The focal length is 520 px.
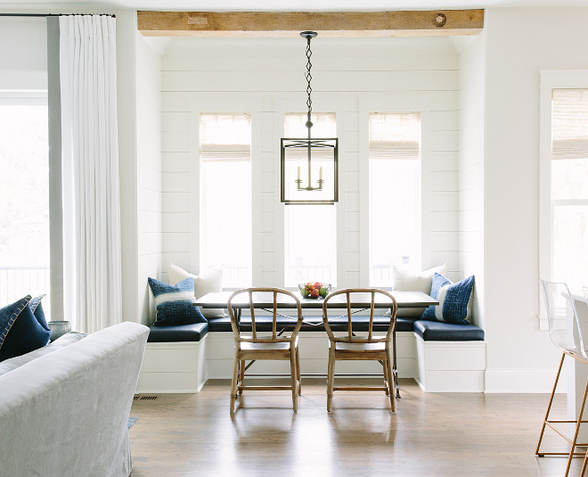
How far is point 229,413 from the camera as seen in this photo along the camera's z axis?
3.84m

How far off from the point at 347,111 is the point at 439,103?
906 millimetres

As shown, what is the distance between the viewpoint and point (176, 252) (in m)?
5.11

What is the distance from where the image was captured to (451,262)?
508cm

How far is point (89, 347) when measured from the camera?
86.3 inches

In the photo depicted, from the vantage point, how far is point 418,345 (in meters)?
4.59

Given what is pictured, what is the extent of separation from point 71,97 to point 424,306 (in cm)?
328

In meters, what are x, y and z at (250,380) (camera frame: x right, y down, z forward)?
(-0.40, 1.30, 4.72)

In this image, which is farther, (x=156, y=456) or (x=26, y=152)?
(x=26, y=152)

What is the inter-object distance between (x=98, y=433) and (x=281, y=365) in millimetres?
2661

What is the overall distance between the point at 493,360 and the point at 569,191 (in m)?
1.56

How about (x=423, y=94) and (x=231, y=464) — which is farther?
(x=423, y=94)

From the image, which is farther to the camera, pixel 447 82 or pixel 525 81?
pixel 447 82

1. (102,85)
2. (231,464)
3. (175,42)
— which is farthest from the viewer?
(175,42)

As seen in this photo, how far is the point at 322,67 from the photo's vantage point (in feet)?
16.8

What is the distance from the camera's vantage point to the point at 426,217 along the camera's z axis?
507 cm

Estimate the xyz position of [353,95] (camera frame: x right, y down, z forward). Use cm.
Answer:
(59, -141, 511)

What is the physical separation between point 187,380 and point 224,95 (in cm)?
272

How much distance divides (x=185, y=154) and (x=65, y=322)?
249 cm

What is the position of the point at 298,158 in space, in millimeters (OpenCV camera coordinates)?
(47, -771, 4953)

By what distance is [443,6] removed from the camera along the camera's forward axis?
14.1 feet

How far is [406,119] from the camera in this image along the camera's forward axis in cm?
512

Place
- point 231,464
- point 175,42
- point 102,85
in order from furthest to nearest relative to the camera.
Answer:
point 175,42 > point 102,85 > point 231,464
